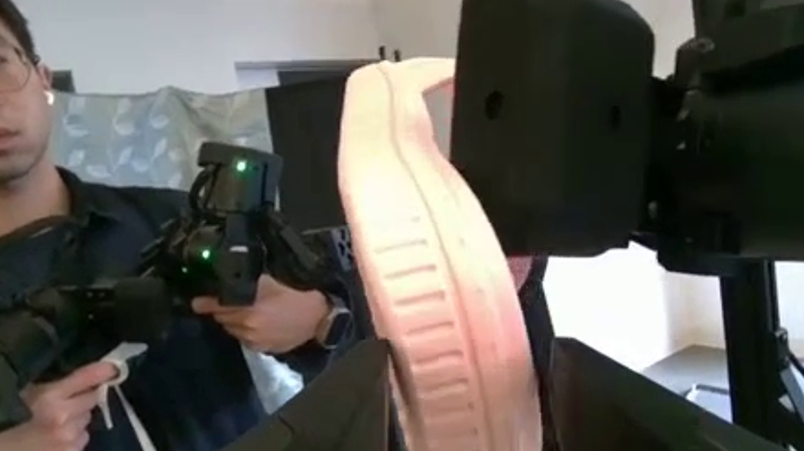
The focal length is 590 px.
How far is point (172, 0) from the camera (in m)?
2.538
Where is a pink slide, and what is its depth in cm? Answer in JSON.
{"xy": [435, 274], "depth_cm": 11.2}
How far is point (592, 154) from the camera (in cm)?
13.6
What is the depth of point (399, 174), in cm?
11.9
